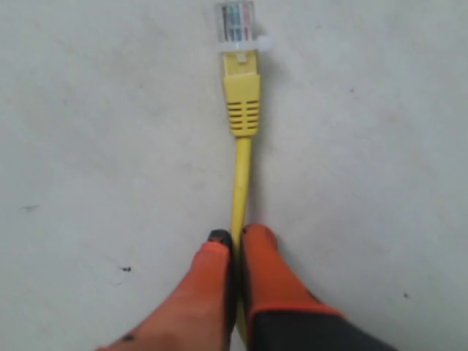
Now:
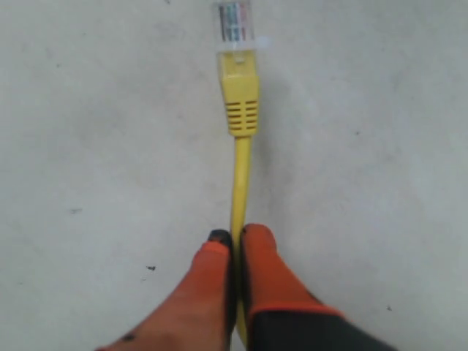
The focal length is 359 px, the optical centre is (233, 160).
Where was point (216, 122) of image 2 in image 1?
[188, 91]
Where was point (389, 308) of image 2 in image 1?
[405, 295]
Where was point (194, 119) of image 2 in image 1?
[160, 89]
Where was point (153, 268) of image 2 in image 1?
[129, 269]
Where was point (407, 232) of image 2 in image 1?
[422, 207]
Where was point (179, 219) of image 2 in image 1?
[154, 210]
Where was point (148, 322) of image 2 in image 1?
on the gripper
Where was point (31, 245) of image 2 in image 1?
out of view
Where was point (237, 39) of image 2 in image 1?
moved
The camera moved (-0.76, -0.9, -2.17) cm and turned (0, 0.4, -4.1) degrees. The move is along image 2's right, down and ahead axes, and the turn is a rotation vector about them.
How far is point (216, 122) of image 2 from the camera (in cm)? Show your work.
In image 1: (188, 91)
Lens distortion: small
Corrected for the turn = (188, 91) rotated by (0, -0.4, 4.1) degrees = (191, 88)
Parallax in y = 88 - 122 = -34 px
Pixels from centre = 88 - 160 = -72 px
Depth = (focal length * move down - pixels from centre * move ahead) / parallax = (359 * (-0.9) - (-72) * (-2.17)) / (-34) = (-323.1 - 156.24) / (-34) = -479.34 / (-34) = 14.1 cm
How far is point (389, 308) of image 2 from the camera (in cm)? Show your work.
In image 1: (405, 295)
Lens distortion: small
Corrected for the turn = (405, 295) rotated by (0, -0.4, 4.1) degrees = (392, 306)
Parallax in x = 392 - 389 = 3 px, too small to triangulate
Depth ~ 16.5 cm
